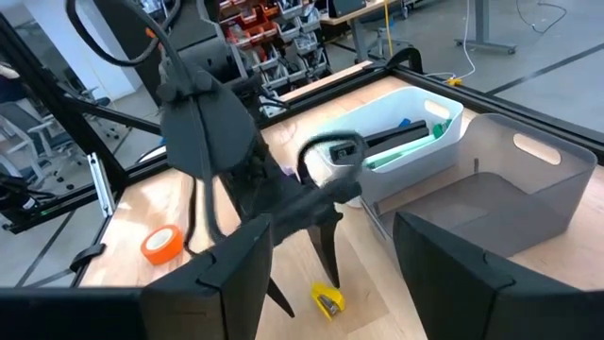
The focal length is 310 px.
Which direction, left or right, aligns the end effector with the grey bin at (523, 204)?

Right.

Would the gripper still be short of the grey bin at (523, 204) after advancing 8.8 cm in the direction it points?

Yes.

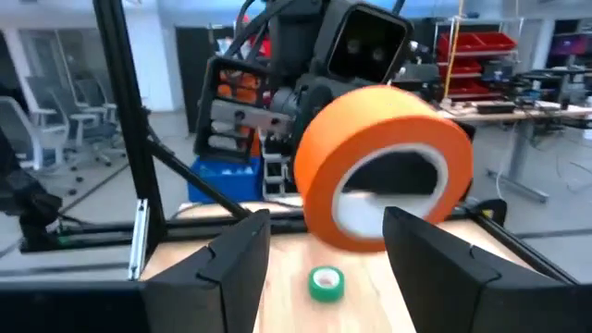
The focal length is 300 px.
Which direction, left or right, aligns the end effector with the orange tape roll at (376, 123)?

Right.

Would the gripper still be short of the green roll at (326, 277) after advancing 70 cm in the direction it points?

No.

